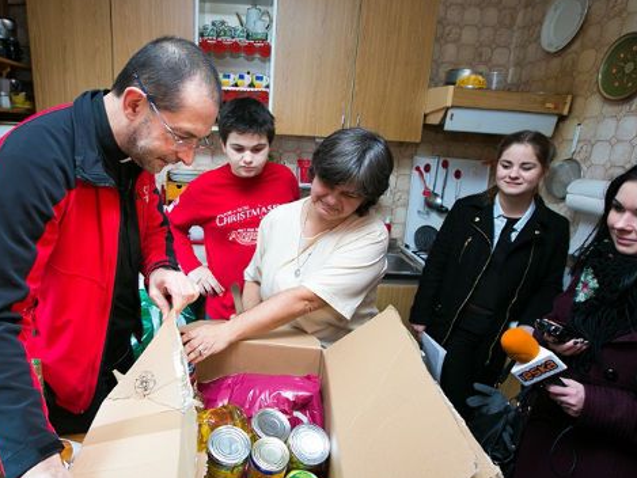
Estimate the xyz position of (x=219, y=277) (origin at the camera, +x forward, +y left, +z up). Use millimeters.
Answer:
(1593, 428, -165)

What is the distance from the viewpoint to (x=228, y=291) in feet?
5.13

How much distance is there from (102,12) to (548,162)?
2.24m

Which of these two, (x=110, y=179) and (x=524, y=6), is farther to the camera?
(x=524, y=6)

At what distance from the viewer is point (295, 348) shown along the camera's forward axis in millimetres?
970

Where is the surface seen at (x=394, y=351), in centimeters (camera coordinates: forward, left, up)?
(81, -15, -23)

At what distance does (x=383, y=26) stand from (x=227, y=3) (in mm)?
947

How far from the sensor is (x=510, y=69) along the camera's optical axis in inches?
106

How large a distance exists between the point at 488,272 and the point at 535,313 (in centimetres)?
23

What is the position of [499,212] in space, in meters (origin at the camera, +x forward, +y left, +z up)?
(1.60, -0.71, 0.10)

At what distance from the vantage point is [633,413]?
897 mm

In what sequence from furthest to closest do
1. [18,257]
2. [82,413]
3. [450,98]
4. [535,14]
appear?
[535,14] > [450,98] > [82,413] > [18,257]

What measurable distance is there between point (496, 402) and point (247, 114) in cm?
127

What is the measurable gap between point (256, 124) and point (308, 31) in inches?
40.4

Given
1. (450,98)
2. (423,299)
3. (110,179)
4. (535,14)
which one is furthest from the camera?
(535,14)

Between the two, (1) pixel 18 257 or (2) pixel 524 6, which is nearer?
(1) pixel 18 257

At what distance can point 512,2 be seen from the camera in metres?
2.61

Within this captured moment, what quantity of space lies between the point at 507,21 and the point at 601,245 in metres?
2.17

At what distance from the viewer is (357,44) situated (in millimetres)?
2206

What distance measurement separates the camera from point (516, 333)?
34.2 inches

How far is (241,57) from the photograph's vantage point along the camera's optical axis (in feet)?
7.99

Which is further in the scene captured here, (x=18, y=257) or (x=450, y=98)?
(x=450, y=98)

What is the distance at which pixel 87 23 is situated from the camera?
1943mm
